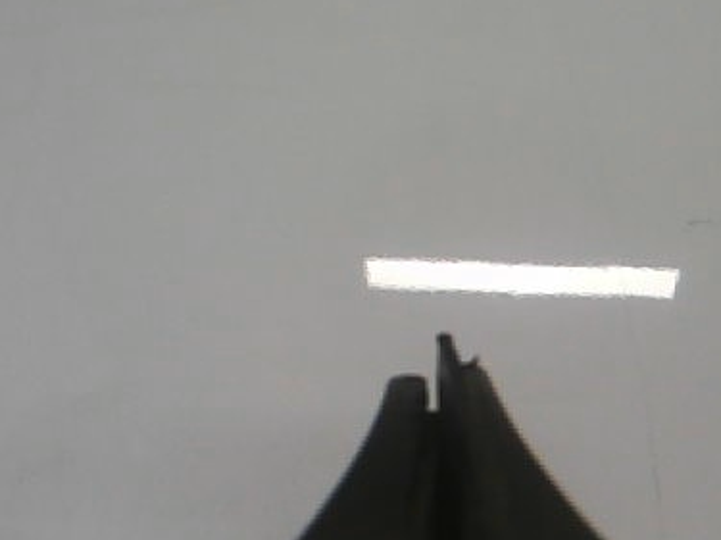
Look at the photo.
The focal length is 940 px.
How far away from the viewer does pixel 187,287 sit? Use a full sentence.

Along the camera's viewing axis, pixel 187,287 is 373mm out.

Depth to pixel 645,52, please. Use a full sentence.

Pixel 645,52 is at a depth of 363mm.

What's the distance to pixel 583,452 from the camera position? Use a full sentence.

The camera sees pixel 583,452 at a depth of 351mm.

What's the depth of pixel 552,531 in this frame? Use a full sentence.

Pixel 552,531 sits 80mm from the camera.

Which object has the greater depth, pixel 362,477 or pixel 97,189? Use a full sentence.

Between pixel 362,477 and pixel 97,189, the greater distance from the camera belongs to pixel 97,189.

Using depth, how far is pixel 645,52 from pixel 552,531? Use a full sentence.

A straight line from pixel 645,52 to pixel 552,531 would be 318mm long.

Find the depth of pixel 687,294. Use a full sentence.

The distance between the lens and pixel 687,294 is 352mm.

